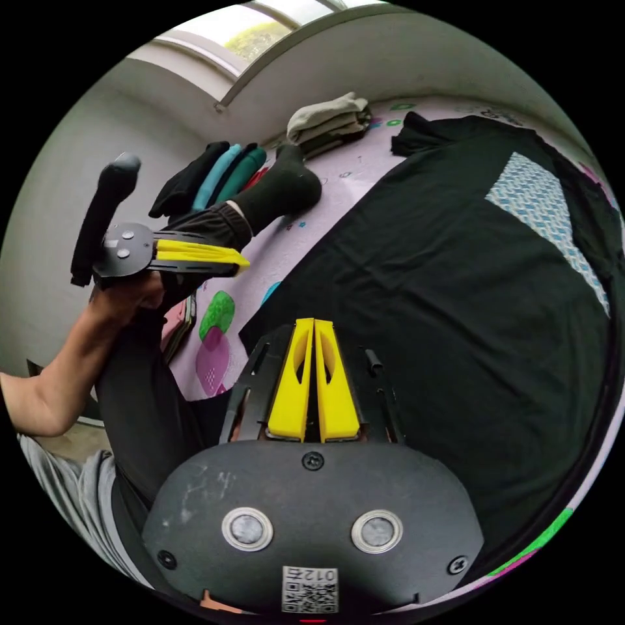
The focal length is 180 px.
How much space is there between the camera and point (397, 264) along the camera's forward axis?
0.537ft

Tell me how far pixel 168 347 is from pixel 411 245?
0.56 m

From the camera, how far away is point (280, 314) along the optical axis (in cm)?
22.8

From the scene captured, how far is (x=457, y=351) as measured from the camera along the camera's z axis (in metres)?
0.11

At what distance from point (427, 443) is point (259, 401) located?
0.433 feet

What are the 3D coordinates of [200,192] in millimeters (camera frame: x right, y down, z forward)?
(-291, -327, 354)

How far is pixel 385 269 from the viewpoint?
17.0 centimetres

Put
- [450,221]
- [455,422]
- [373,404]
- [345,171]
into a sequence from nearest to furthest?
1. [373,404]
2. [455,422]
3. [450,221]
4. [345,171]

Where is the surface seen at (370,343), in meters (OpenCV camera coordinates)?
(0.052, 0.023, 0.156)

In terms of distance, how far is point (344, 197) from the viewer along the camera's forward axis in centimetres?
24.0

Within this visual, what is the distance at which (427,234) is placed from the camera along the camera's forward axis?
0.15 metres

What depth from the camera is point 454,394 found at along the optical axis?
10.4cm

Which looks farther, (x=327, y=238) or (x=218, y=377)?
(x=218, y=377)

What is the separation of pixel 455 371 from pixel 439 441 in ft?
0.18

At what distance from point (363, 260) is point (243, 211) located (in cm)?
18.9

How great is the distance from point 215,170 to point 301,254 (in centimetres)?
42.3

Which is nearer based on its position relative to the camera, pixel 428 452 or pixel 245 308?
pixel 428 452

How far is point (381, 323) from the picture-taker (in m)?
0.16

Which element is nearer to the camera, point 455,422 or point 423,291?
point 455,422

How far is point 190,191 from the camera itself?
33.2cm

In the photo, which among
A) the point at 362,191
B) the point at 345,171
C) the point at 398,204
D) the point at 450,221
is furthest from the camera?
the point at 345,171

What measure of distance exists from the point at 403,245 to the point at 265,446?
0.647ft

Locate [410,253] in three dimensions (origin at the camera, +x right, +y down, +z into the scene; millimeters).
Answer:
(98, -64, 158)
